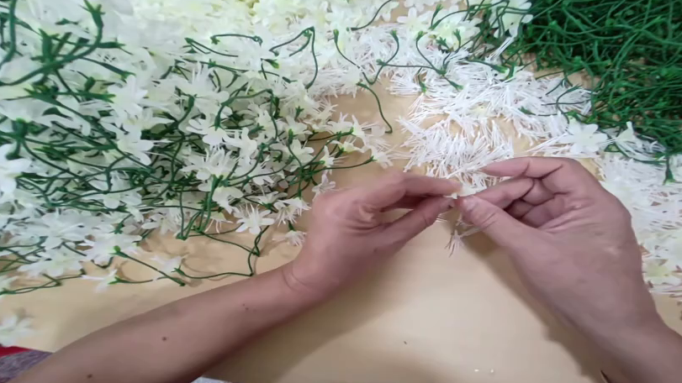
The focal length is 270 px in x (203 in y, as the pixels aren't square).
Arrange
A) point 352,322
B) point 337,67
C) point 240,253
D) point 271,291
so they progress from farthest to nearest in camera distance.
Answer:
point 337,67 → point 240,253 → point 352,322 → point 271,291

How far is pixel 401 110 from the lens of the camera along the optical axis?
10.72 inches

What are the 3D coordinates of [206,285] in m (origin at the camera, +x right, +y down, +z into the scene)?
(-0.124, 0.115, 0.243)

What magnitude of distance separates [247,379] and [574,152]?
380 mm

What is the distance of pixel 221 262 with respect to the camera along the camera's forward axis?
9.70 inches

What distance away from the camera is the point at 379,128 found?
24.6 cm

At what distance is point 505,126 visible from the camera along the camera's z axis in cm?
25.6

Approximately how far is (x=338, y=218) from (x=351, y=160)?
0.116m

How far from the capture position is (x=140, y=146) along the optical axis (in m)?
0.160

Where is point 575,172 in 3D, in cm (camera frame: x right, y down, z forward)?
(14.1, -1.5, 16.1)

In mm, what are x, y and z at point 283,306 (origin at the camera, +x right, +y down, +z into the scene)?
(-40, 106, 181)

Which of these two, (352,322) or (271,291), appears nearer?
(271,291)

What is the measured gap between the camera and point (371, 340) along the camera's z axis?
217mm

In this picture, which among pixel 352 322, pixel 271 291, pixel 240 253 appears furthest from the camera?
pixel 240 253

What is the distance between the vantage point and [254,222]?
22.1 centimetres

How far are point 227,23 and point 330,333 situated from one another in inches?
15.69

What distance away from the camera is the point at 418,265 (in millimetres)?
230

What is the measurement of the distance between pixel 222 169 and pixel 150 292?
0.594 ft

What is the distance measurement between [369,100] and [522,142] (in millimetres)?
155

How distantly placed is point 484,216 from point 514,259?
0.121 feet

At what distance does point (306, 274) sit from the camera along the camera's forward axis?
0.588 ft

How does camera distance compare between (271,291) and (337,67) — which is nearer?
(271,291)
